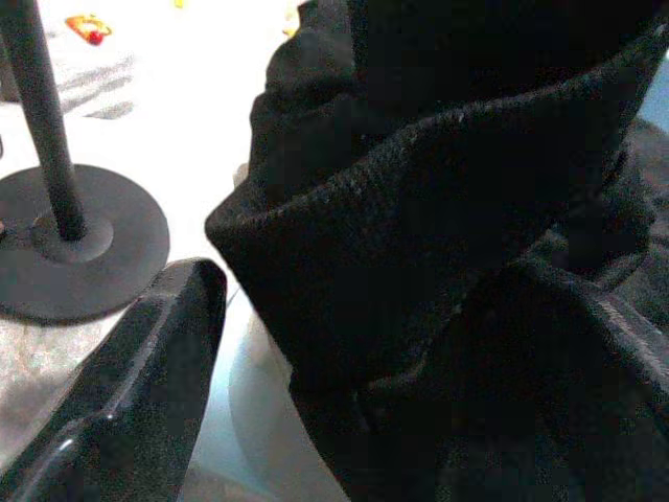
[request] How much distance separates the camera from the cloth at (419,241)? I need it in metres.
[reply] around 0.072 m
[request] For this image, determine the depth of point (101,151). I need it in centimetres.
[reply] around 76.7 cm
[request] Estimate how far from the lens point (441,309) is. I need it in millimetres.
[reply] around 85 mm
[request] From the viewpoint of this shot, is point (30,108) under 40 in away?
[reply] yes
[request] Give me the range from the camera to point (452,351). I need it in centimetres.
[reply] around 9.7 cm
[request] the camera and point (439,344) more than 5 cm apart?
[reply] yes
